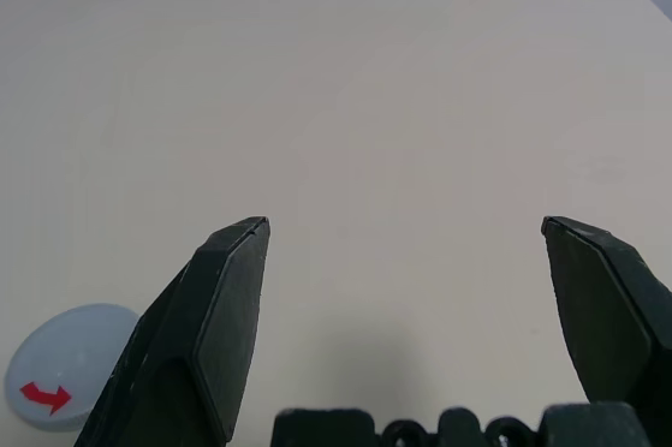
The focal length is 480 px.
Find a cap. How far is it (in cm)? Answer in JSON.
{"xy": [66, 364], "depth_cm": 17.9}
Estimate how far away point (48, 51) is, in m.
0.388
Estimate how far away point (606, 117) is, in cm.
32.4
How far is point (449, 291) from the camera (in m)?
0.214
